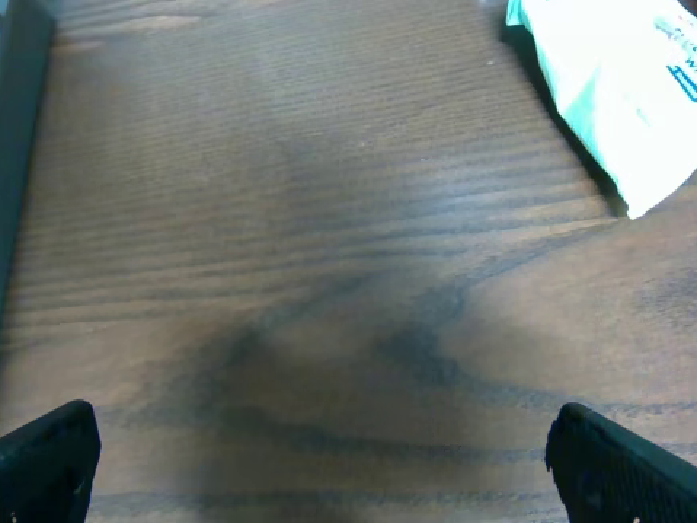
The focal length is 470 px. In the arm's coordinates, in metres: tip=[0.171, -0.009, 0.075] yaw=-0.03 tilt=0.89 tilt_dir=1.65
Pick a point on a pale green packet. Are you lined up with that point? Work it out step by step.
Pale green packet: pixel (659, 107)
Spot straight below the gripper: (348, 449)
Gap right in the image ≈ 0.127 m
Gap up in the image ≈ 0.124 m
Image right, in the arm's axes = (cos(yaw), sin(yaw)) = (cos(-0.03), sin(-0.03)) = (1.000, -0.030)
Image up, in the arm's axes = (-sin(yaw), cos(yaw)) = (0.030, 1.000)
Move = gap right * image right + gap up * image up = 0.127 * (1.000, -0.030) + 0.124 * (0.030, 1.000) = (0.131, 0.120) m
Target = tip + move = (0.171, -0.009) + (0.131, 0.120) = (0.302, 0.111) m
Length of the move = sqrt(0.131^2 + 0.120^2) = 0.178 m
Lined up (within 0.02 m)? 0.178 >= 0.02, so no
